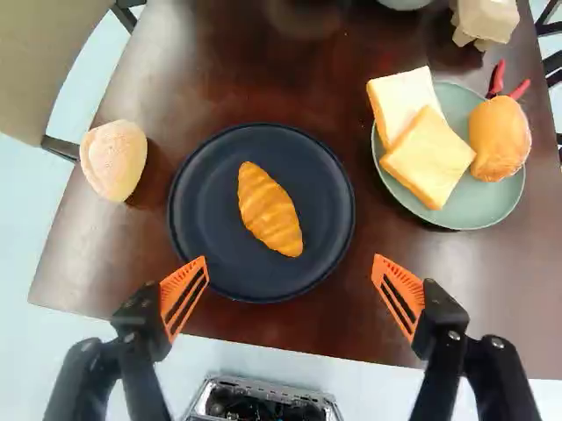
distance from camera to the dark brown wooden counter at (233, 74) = 35.0 cm
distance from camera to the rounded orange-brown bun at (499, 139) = 29.7 cm
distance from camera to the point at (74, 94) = 111.7 cm
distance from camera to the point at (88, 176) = 25.4 cm
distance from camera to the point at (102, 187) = 25.9 cm
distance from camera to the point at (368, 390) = 91.7 cm
